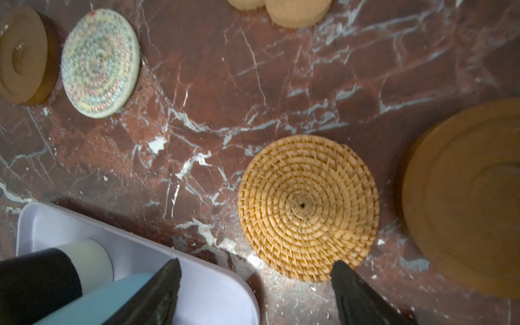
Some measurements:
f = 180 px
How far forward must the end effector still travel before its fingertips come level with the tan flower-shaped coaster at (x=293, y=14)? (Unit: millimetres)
It's 111 mm.

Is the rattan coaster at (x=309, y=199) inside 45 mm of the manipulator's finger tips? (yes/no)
No.

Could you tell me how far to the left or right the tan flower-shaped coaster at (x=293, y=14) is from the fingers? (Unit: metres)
That's 0.033 m to the right.

